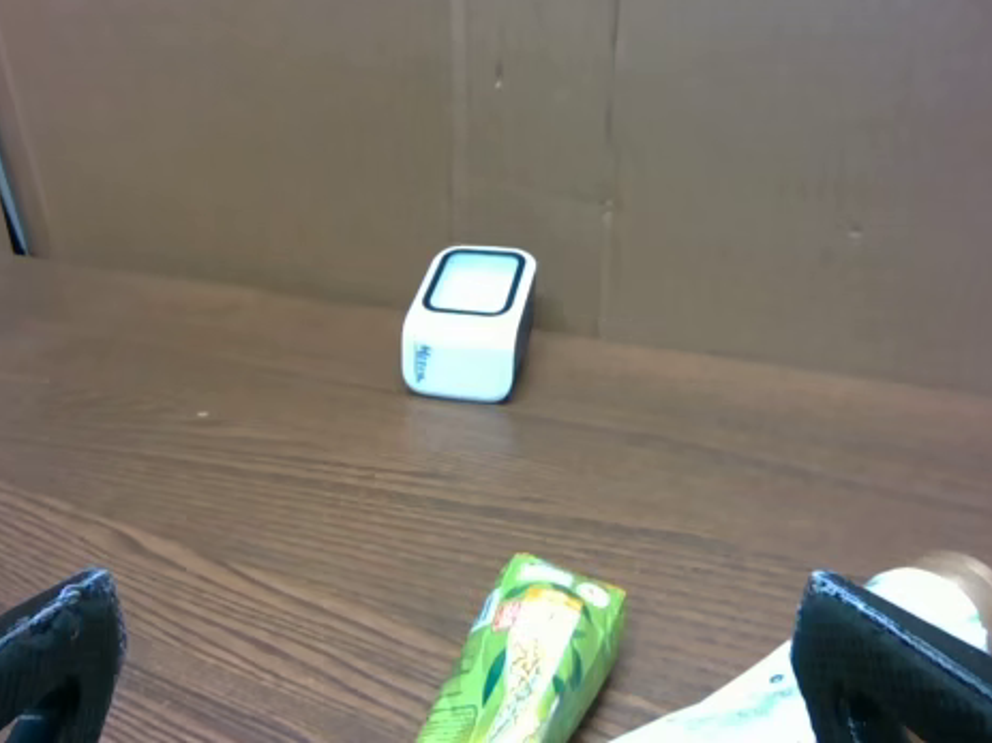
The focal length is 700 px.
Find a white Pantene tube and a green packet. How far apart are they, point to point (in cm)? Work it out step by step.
White Pantene tube: pixel (948, 589), depth ≈ 28.5 cm
Green packet: pixel (538, 654), depth ≈ 26.3 cm
Difference across the image ≈ 17.3 cm
Depth difference = 28.5 − 26.3 = 2.2 cm
Distance = √(difference across the image² + depth difference²) = √(17.3² + 2.2²) = 17.4 cm
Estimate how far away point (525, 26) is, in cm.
56.9
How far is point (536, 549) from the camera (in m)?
0.385
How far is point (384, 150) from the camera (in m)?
0.671
